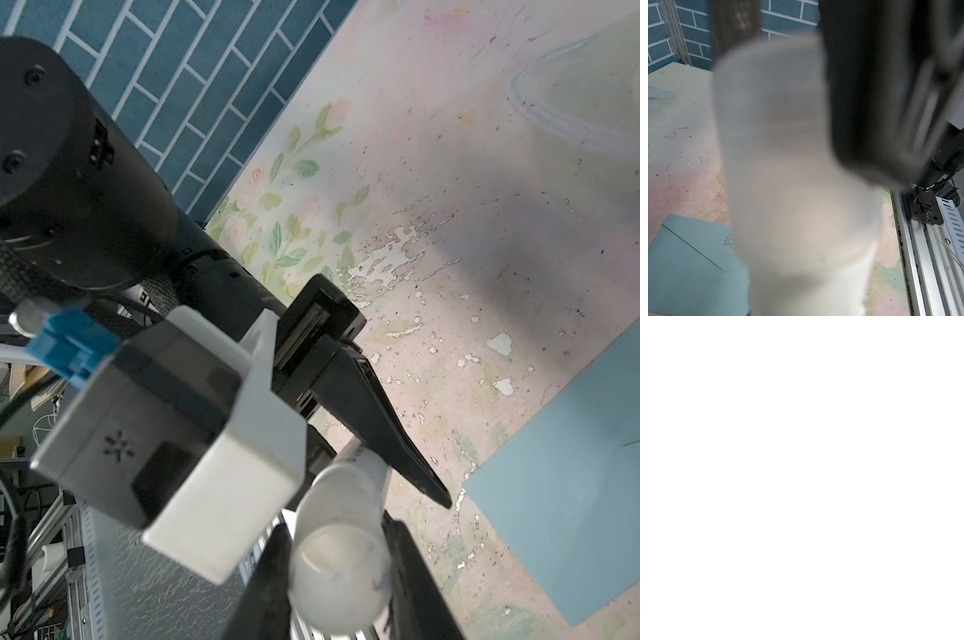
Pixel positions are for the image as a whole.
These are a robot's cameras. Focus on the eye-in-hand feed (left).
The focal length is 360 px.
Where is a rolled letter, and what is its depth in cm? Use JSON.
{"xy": [340, 559], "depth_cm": 8.0}
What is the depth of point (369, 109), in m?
0.47
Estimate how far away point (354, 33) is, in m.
0.52
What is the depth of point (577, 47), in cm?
33.5
